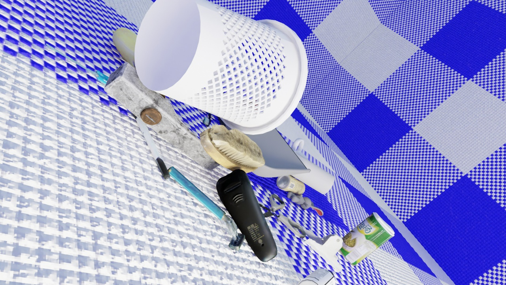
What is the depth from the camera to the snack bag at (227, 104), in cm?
84.5
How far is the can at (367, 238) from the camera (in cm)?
84.7
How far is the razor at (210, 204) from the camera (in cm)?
49.4
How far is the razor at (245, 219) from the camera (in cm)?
55.0
